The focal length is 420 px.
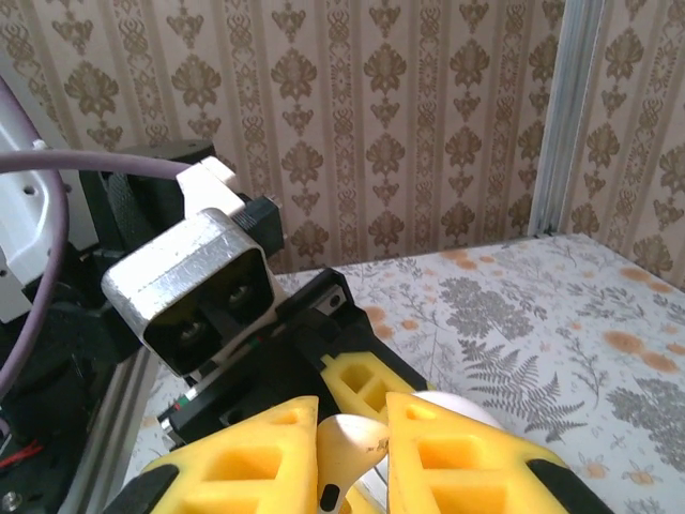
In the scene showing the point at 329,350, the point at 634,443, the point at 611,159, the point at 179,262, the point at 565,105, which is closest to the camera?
the point at 179,262

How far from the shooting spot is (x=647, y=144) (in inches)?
23.83

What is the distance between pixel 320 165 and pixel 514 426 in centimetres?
47.8

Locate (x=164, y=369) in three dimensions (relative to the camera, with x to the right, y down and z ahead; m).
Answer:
(-0.214, 0.133, 0.490)

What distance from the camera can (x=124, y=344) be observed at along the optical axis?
245 millimetres

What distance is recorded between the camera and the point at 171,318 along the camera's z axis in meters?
0.115

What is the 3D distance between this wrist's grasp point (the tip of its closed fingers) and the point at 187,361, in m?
0.066

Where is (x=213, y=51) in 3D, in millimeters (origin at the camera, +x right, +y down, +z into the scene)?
(-187, -290, 588)

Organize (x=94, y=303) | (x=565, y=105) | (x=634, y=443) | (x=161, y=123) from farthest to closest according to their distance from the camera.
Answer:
1. (x=565, y=105)
2. (x=161, y=123)
3. (x=634, y=443)
4. (x=94, y=303)

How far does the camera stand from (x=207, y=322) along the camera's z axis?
0.422 ft

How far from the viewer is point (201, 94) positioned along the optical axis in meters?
0.610

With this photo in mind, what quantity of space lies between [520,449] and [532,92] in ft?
2.559

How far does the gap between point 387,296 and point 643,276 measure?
383mm

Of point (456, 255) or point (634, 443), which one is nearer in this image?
point (634, 443)

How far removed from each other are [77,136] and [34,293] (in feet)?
1.461

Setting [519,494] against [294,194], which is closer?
[519,494]

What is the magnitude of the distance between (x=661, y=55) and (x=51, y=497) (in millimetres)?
859

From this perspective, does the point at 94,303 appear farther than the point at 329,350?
Yes

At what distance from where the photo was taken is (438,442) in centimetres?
7.1

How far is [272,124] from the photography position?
650mm

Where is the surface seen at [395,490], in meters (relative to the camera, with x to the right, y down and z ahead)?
(0.008, 0.036, 0.064)

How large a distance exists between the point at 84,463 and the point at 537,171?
810 mm

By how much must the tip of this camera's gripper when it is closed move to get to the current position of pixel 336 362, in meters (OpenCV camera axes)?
(-0.005, 0.004, 0.063)

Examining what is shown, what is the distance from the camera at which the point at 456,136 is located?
72.3 centimetres

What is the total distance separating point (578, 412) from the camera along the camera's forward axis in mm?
405

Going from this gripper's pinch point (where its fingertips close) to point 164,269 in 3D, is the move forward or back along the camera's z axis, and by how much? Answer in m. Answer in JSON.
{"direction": "forward", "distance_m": 0.023}

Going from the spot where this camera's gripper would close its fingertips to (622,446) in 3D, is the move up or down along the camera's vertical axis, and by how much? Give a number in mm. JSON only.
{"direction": "down", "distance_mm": 134}
